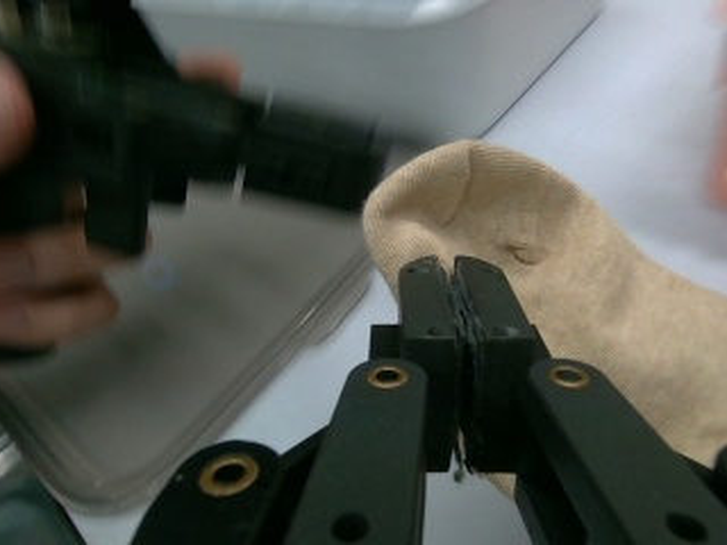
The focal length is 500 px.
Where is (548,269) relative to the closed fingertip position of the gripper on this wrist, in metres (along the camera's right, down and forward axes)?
(0.029, -0.007, 0.013)

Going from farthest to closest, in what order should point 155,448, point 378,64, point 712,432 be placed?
1. point 378,64
2. point 155,448
3. point 712,432

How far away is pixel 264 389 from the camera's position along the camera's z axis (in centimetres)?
20.6

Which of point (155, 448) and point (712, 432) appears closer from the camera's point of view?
point (712, 432)

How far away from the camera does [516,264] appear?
0.13 m

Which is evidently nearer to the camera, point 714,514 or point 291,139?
point 714,514

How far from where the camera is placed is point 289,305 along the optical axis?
229 millimetres

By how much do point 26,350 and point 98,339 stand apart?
60mm

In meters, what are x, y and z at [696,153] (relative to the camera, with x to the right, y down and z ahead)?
(0.165, -0.059, 0.230)

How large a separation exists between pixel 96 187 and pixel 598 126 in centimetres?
24.5

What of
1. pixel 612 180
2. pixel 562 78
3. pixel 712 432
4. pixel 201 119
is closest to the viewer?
pixel 712 432

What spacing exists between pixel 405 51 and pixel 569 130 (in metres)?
0.10

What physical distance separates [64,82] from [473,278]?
12.9cm

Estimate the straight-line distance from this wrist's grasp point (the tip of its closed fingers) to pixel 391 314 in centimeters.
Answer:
10.4

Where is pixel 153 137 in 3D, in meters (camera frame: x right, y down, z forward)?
(-0.061, -0.039, 0.149)

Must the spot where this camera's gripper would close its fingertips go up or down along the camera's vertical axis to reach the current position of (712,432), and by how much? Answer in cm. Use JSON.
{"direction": "down", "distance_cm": 3.6}

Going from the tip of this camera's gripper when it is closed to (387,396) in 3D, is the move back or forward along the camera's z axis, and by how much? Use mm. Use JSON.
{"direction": "back", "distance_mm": 46}

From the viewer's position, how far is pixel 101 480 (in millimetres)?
192

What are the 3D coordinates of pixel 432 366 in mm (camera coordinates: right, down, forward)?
(11, 15, 76)

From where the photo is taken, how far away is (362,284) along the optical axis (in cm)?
22.8

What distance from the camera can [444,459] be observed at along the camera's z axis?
3.03 inches

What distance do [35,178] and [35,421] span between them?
11.7cm

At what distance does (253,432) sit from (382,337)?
0.410 feet

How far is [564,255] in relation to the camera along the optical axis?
4.83 inches

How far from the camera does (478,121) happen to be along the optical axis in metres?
0.28

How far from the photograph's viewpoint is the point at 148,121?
146mm
